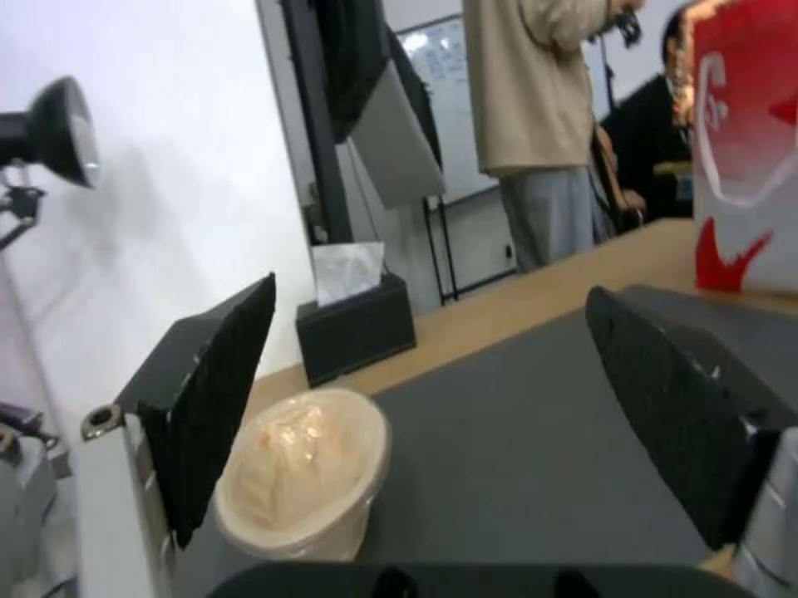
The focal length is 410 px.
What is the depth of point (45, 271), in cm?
74.7
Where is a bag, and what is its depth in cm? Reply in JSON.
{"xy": [746, 46], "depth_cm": 43.1}
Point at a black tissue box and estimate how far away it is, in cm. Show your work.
Location: (347, 335)
Edge pixels: (301, 348), (410, 308)
Size in the image = sqrt((410 - 301)**2 + (348 - 308)**2) = 116 px
Actual size ~ 19.4 cm
Depth = focal length * actual size / size in the image = 410 * 19.4 / 116 = 68.6 cm
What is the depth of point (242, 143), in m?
0.791
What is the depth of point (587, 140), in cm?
125.4
